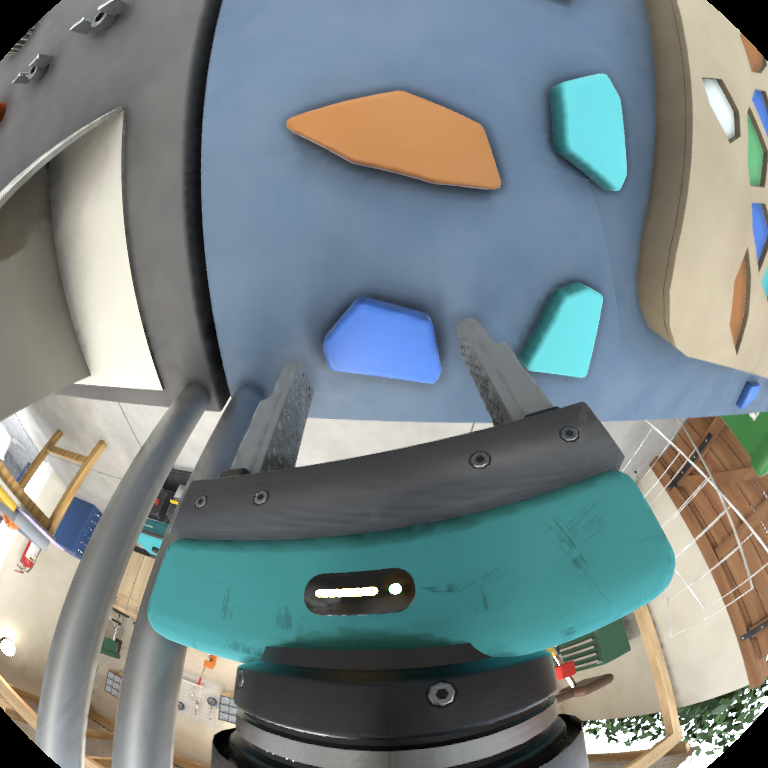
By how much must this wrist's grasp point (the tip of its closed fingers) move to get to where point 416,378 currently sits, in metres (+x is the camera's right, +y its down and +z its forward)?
(0.019, 0.010, 0.013)

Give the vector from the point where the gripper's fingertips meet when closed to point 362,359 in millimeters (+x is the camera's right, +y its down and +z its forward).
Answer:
(-10, 1, 5)

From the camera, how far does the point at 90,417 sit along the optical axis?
1.286 metres

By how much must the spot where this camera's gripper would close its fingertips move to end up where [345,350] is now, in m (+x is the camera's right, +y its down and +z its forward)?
(-0.018, -0.004, 0.002)

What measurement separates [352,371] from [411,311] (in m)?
0.044

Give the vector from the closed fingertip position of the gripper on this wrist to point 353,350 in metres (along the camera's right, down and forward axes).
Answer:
(-0.014, -0.004, 0.002)

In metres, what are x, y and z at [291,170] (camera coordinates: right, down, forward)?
(-0.043, -0.100, 0.113)

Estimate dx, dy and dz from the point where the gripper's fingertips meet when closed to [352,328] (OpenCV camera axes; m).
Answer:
(-0.014, -0.014, -0.005)

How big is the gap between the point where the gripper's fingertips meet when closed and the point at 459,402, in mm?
70

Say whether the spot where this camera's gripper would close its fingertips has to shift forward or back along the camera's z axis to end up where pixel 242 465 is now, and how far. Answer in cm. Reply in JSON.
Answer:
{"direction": "back", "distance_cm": 5.8}

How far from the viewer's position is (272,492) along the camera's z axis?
0.065 meters

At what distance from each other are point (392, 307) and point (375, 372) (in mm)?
36

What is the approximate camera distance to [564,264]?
0.462 feet

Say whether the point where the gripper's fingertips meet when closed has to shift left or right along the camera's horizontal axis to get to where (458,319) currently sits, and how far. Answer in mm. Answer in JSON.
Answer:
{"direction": "right", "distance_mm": 43}

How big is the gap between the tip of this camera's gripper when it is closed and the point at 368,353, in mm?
8

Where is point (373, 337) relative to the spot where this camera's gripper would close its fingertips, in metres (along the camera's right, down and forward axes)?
(-0.004, -0.010, -0.002)

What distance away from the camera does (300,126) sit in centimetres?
9.1

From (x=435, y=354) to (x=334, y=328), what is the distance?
5.4 centimetres

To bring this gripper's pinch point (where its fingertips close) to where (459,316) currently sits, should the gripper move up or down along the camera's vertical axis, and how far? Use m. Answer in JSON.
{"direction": "up", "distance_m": 0.024}

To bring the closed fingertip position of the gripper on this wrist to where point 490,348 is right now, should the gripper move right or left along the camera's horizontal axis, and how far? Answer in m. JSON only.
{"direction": "right", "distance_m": 0.043}
